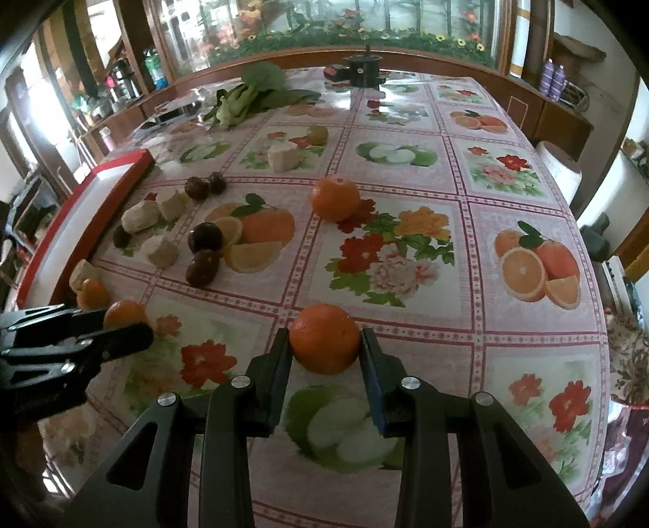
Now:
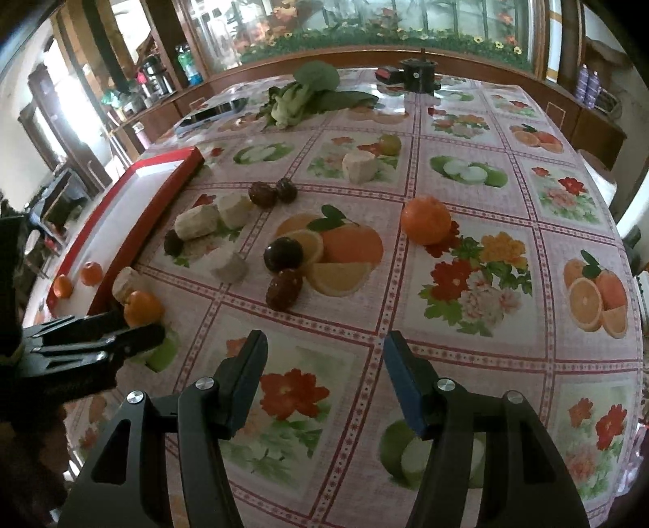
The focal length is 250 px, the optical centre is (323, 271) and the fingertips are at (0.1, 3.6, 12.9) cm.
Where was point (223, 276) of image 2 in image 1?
[156, 261]
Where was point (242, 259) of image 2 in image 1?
[175, 246]
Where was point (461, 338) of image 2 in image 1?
[368, 308]
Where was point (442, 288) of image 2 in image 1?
[349, 261]
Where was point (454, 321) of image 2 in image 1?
[361, 292]
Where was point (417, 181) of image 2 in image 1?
[339, 166]
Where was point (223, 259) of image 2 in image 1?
[153, 246]
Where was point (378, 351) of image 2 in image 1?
[281, 321]
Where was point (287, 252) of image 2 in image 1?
[207, 235]
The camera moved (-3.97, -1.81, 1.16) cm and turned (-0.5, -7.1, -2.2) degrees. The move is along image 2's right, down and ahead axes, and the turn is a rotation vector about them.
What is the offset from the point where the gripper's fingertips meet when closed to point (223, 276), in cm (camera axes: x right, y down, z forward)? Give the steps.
Match in image 1: (156, 261)
Lens distortion: too large to triangulate
Estimated depth ≈ 17.1 cm
Right of the camera ≈ -7.2 cm
Down from the camera ≈ 0.4 cm
From the fingertips = (right, down, depth) - fingertips = (-7.2, 0.4, 17.1) - (0.1, 3.6, 12.9) = (-7.3, -3.2, 4.2) cm
Between the fingers? no
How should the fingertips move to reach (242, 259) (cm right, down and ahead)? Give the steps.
Match in image 1: (175, 246)
Lens distortion: too large to triangulate
Estimated depth ≈ 17.8 cm
Right of the camera ≈ -6.0 cm
Down from the camera ≈ -0.8 cm
From the fingertips = (right, down, depth) - fingertips = (-6.0, -0.8, 17.8) - (0.1, 3.6, 12.9) = (-6.1, -4.4, 4.9) cm
Between the fingers? no
